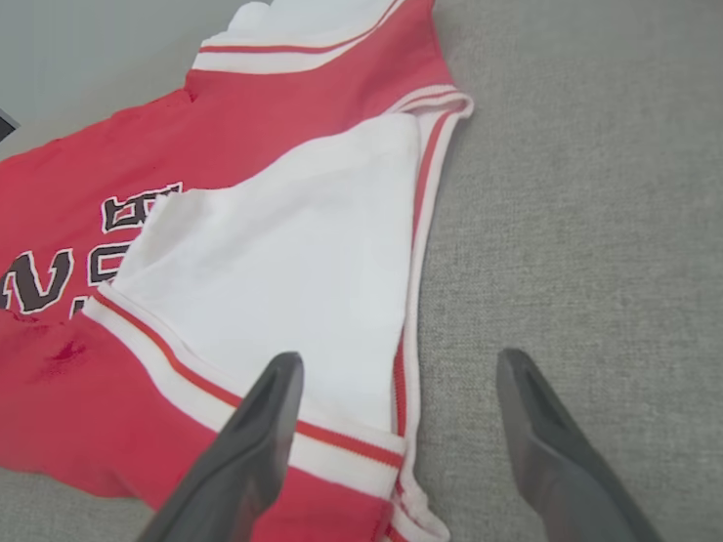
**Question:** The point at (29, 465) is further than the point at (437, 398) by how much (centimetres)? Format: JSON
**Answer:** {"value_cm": 7.1}

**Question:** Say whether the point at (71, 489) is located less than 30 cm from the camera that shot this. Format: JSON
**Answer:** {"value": true}

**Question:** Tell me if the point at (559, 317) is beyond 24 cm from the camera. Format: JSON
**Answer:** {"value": false}

